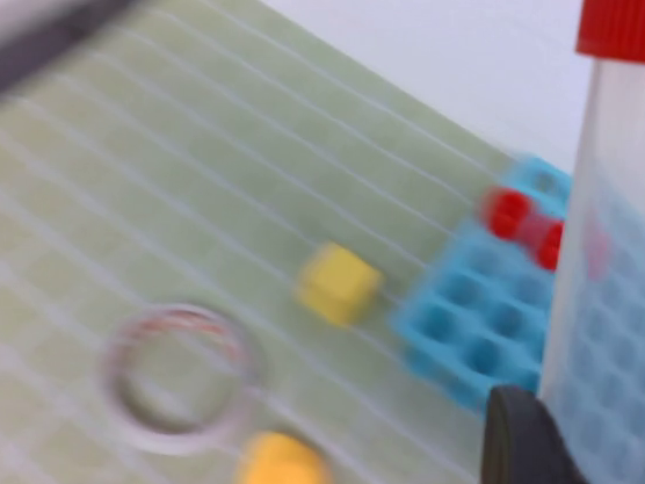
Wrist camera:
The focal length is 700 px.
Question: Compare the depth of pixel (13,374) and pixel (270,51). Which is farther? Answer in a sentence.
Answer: Checking pixel (13,374) against pixel (270,51), the farther from the camera turns out to be pixel (270,51).

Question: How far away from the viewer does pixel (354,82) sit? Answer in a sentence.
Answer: In this image, the depth of pixel (354,82) is roughly 63.7 cm.

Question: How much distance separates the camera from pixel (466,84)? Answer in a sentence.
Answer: The depth at pixel (466,84) is 60.5 cm.

